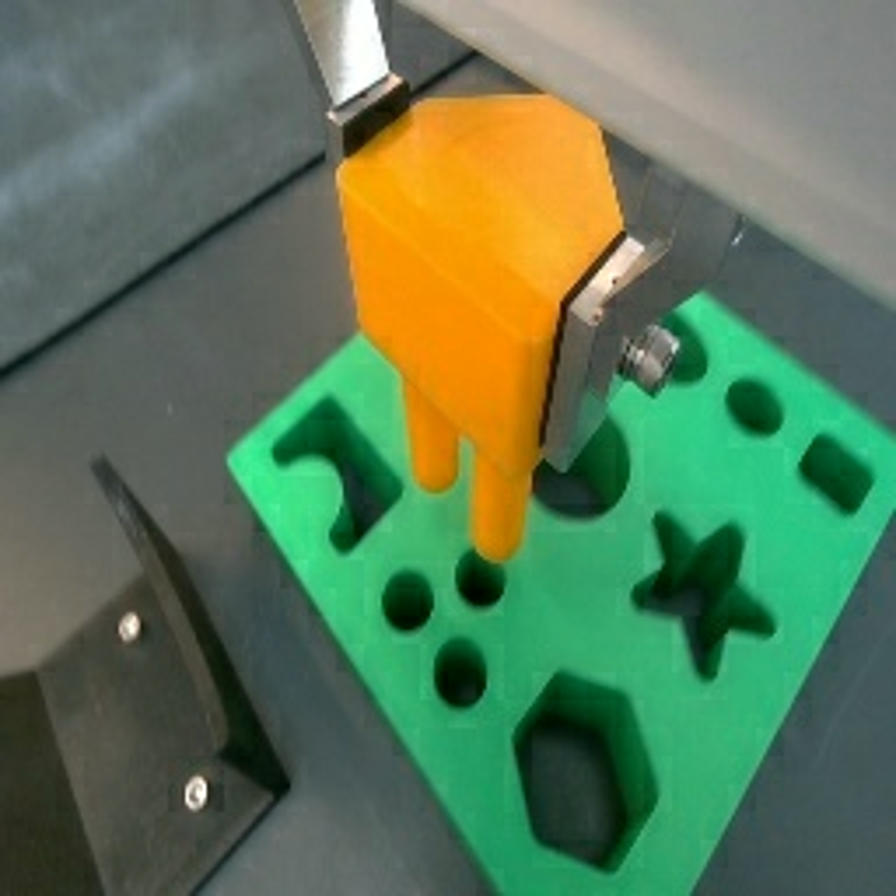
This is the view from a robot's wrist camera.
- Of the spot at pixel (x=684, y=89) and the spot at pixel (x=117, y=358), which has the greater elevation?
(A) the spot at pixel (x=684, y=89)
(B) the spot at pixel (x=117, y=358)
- (A) the spot at pixel (x=684, y=89)
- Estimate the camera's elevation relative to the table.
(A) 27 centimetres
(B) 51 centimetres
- (A) 27 centimetres
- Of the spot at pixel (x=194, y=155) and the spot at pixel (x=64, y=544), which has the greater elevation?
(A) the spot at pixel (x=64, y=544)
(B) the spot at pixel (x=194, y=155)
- (B) the spot at pixel (x=194, y=155)
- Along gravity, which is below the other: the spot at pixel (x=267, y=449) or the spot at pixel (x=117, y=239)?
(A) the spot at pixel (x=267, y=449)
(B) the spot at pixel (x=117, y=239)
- (B) the spot at pixel (x=117, y=239)
